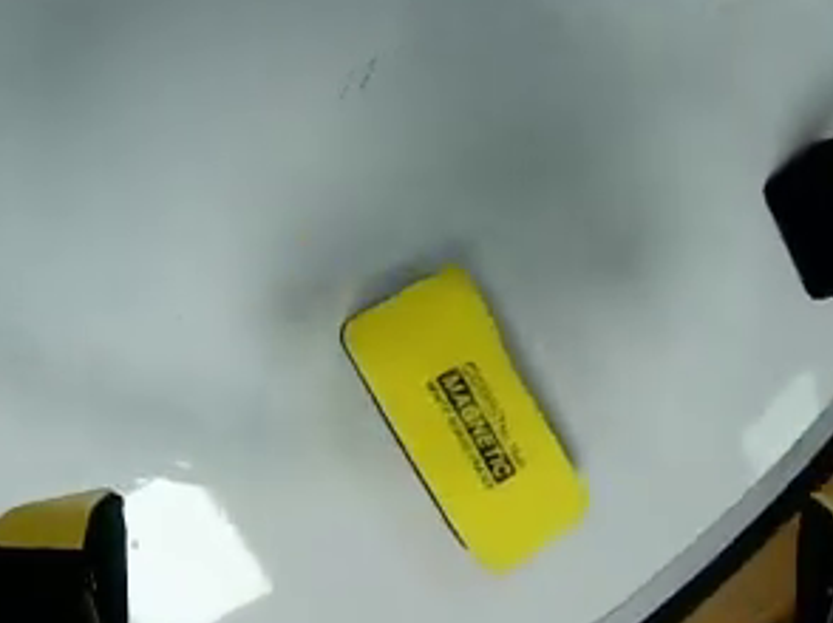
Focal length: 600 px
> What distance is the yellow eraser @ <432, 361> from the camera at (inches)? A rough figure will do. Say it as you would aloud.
eight inches
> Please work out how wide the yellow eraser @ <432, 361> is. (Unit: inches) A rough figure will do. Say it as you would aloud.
two inches
